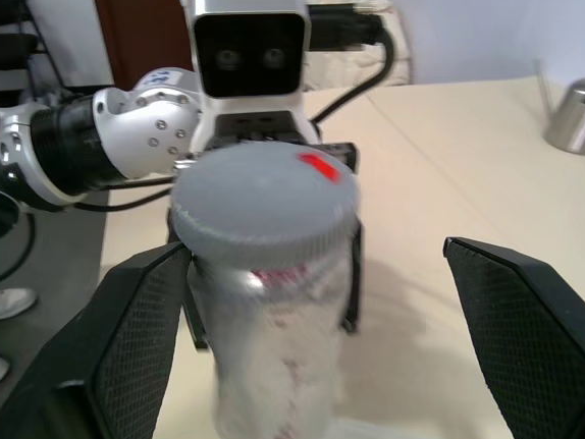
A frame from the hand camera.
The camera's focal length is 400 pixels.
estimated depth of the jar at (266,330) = 106 mm.
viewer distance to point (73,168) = 248 mm.
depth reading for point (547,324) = 66 mm.
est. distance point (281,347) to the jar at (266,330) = 8 mm.
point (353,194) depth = 107 mm.
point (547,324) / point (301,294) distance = 53 mm.
